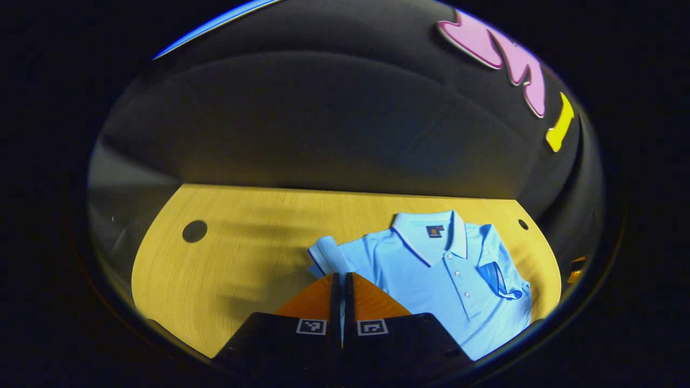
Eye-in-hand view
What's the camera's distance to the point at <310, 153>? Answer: 23.7 cm
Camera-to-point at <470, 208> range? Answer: 37.6 cm
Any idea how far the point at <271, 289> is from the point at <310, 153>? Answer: 21.5 cm
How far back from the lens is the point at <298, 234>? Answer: 25.3 cm
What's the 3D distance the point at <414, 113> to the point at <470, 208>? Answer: 34.4 cm
